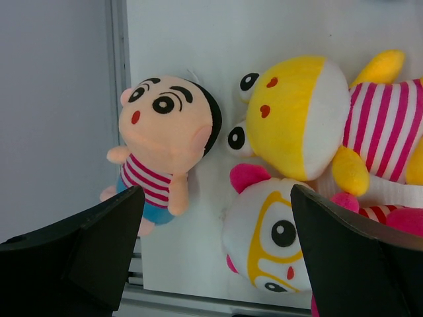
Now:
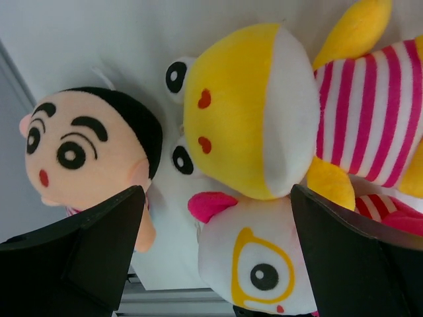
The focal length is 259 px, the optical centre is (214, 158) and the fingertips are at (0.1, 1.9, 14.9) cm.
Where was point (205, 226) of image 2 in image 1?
[238, 194]
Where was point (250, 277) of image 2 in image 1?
[271, 231]
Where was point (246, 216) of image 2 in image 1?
[278, 185]
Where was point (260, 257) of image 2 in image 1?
[283, 215]
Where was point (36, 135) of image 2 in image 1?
[141, 91]
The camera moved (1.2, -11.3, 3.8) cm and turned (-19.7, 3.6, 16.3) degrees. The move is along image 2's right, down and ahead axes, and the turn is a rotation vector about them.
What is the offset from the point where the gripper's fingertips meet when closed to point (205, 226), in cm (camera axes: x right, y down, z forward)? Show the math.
In image 1: (238, 194)
Lens distortion: small
Corrected for the turn = (238, 194) rotated by (19.7, -3.6, -16.3) degrees = (218, 99)
Parallax in y = 99 − 226 = -127 px
Pixels from centre = 99 − 158 = -59 px
Depth = (focal length × move down − pixels from centre × move ahead) / parallax = (259 × (-11.3) − (-59) × 3.8) / (-127) = (-2926.7 − (-224.2)) / (-127) = -2702.5 / (-127) = 21.3 cm
Right of the camera = (x − centre x) × depth / focal length = (205 − 214) × 21.3 / 259 = -0.7 cm
Down from the camera = (y − centre y) × depth / focal length = (226 − 158) × 21.3 / 259 = 5.6 cm
From the fingertips = (right, down, depth) − fingertips = (-0.7, 5.6, 21.3) − (0.1, 1.9, 14.9) = (-0.8, 3.7, 6.4) cm
Would the fingertips close on that exact spot? no
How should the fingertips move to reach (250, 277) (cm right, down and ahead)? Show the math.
In image 1: (271, 231)
Lens distortion: small
Corrected for the turn = (271, 231) rotated by (19.7, -3.6, -16.3) degrees = (258, 125)
Parallax in y = 125 − 277 = -152 px
Pixels from centre = 125 − 158 = -33 px
Depth = (focal length × move down − pixels from centre × move ahead) / parallax = (259 × (-11.3) − (-33) × 3.8) / (-152) = (-2926.7 − (-125.4)) / (-152) = -2801.3 / (-152) = 18.4 cm
Right of the camera = (x − centre x) × depth / focal length = (250 − 214) × 18.4 / 259 = 2.6 cm
Down from the camera = (y − centre y) × depth / focal length = (277 − 158) × 18.4 / 259 = 8.5 cm
From the fingertips = (right, down, depth) − fingertips = (2.6, 8.5, 18.4) − (0.1, 1.9, 14.9) = (2.5, 6.6, 3.5) cm
Would the fingertips close on that exact spot? no
